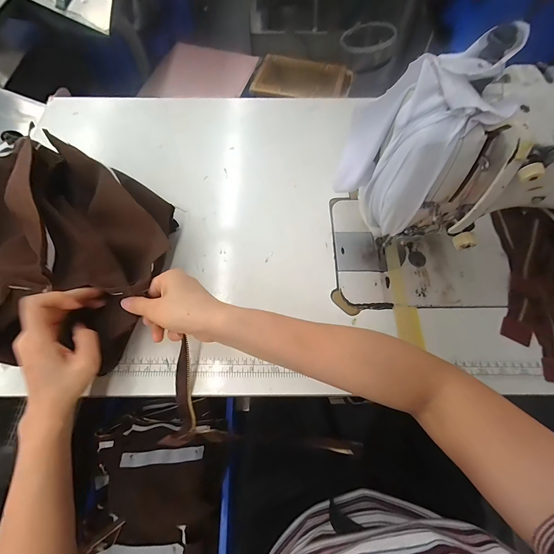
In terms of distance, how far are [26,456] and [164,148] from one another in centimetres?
46.2

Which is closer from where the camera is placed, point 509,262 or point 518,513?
point 518,513

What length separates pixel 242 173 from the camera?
488 millimetres

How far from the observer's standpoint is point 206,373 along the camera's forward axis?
352 millimetres

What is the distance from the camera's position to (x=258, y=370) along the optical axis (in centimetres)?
35.4

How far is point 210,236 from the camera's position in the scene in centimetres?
43.3

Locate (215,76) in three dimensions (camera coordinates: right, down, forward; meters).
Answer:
(-0.269, -0.884, 1.290)

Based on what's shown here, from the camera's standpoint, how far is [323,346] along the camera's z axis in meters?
0.272

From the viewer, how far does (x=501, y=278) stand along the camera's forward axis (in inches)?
15.83

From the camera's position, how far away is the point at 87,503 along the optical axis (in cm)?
71.9

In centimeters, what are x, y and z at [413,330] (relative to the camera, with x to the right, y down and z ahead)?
(17.0, 6.6, 36.6)

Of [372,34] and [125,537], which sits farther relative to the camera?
[372,34]

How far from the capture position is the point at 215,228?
1.440ft

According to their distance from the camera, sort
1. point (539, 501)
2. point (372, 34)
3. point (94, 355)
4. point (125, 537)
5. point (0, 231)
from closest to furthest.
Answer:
1. point (539, 501)
2. point (94, 355)
3. point (0, 231)
4. point (125, 537)
5. point (372, 34)

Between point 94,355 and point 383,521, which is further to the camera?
point 383,521

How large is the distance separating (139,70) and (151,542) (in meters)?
1.624

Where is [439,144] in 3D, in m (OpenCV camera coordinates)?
(0.120, -0.098, 0.218)

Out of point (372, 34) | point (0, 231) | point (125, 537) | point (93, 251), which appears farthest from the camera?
point (372, 34)

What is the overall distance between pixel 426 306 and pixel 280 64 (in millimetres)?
1266

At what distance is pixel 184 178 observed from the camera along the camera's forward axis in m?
0.482

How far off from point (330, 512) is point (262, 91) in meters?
1.214

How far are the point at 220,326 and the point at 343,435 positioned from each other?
1.301ft

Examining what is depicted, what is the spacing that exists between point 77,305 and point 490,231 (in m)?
0.542
